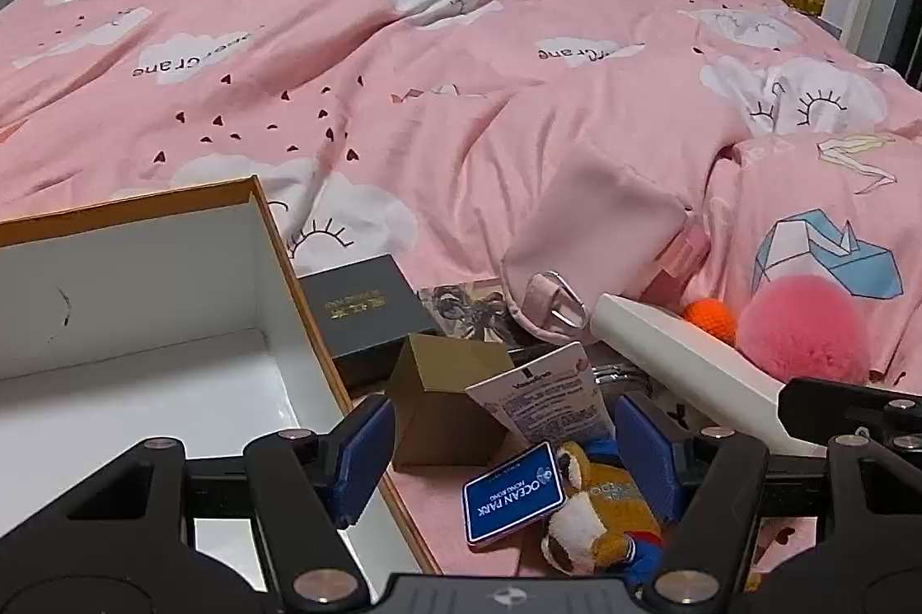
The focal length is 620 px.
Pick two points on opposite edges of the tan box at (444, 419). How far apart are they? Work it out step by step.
Physical size: about 7.1 cm
Opposite edges: (441, 465), (452, 338)
Size in the image = sqrt((452 - 441)^2 + (465 - 338)^2) = 127 px
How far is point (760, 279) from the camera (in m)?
0.375
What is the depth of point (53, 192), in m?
0.398
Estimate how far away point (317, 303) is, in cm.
36.1
